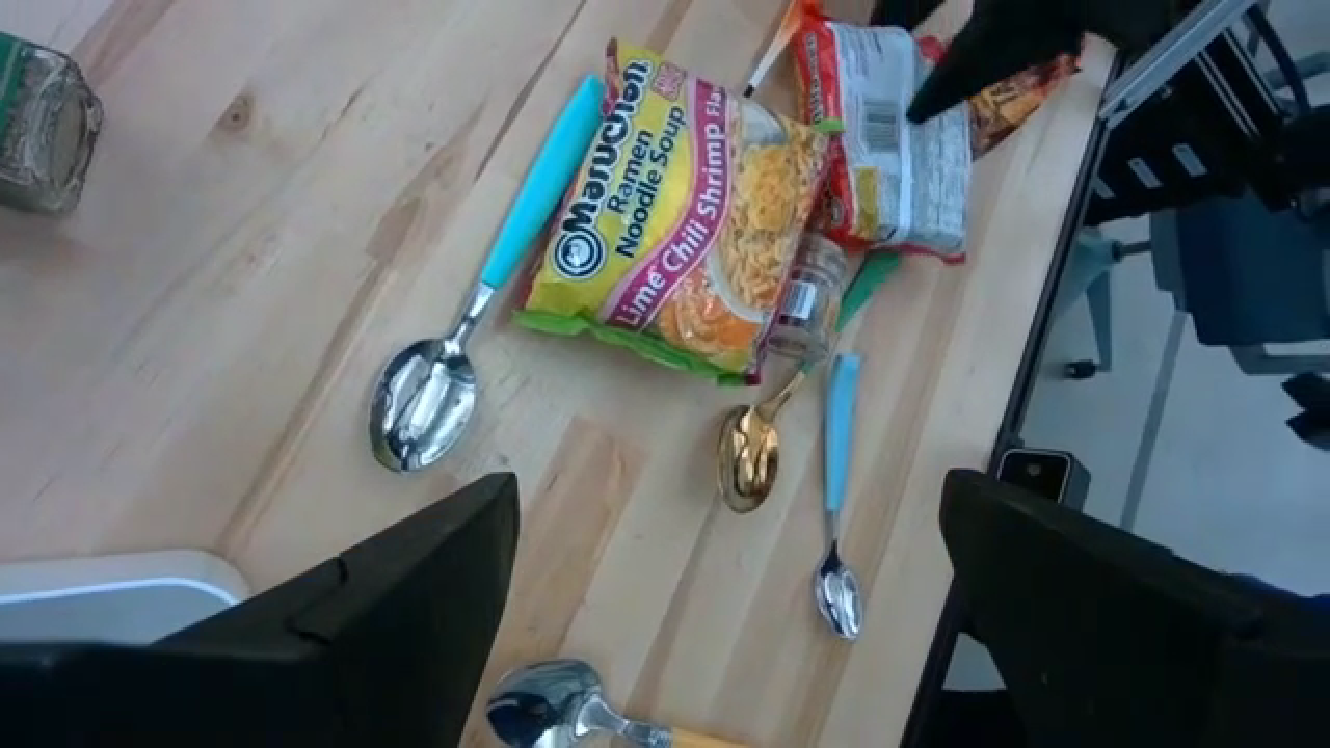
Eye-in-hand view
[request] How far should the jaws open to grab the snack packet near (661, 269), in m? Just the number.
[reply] 0.101
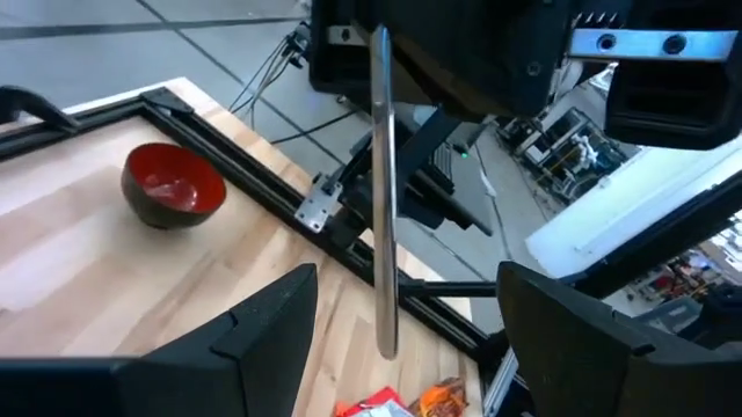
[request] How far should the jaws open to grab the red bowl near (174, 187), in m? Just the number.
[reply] 0.114
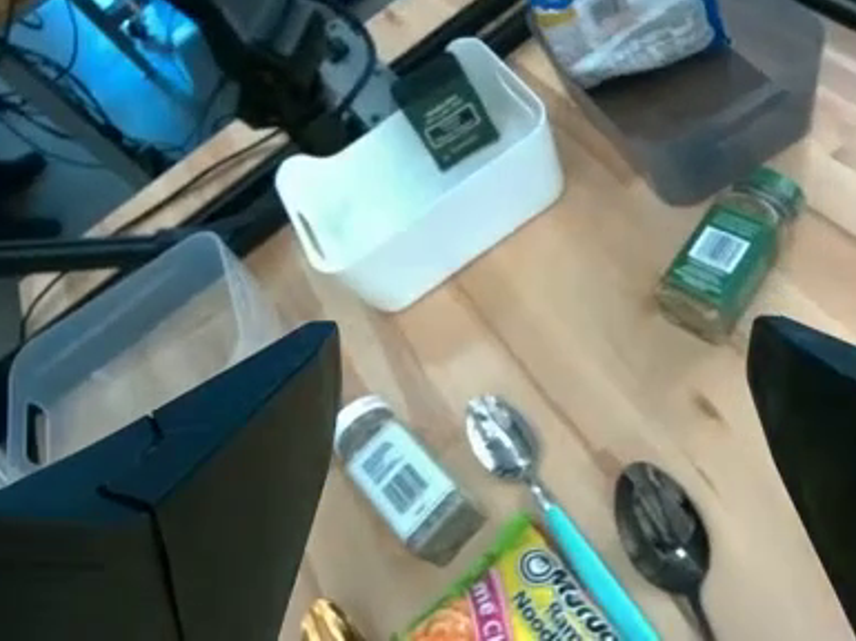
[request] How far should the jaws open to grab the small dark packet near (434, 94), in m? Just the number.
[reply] 0.052
